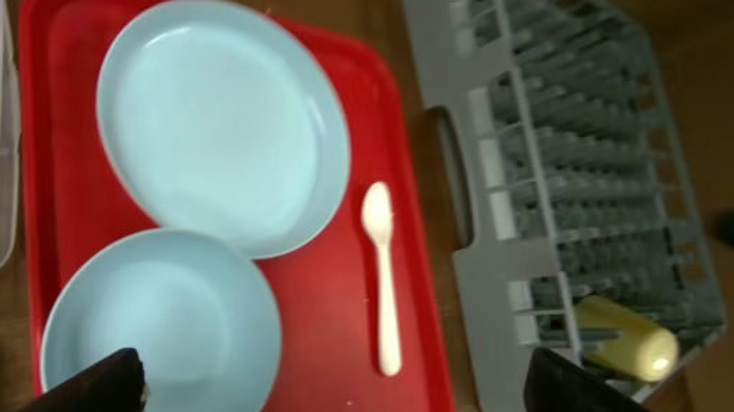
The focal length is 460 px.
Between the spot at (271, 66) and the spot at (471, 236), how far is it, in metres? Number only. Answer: 0.250
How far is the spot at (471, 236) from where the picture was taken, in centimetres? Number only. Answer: 45.8
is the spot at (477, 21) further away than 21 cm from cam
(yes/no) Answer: yes
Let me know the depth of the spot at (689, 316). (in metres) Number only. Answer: 0.719
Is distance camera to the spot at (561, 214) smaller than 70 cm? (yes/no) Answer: yes
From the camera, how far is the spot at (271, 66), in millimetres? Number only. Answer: 355
